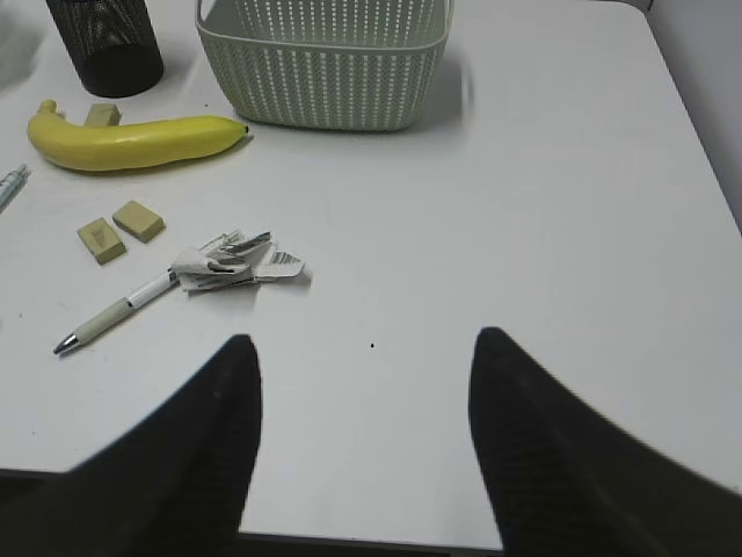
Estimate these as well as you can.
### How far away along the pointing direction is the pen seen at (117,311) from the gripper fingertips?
~241 mm

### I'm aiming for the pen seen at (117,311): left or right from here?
left

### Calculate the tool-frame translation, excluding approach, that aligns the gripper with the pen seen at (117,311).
left: 165 mm, then down: 120 mm

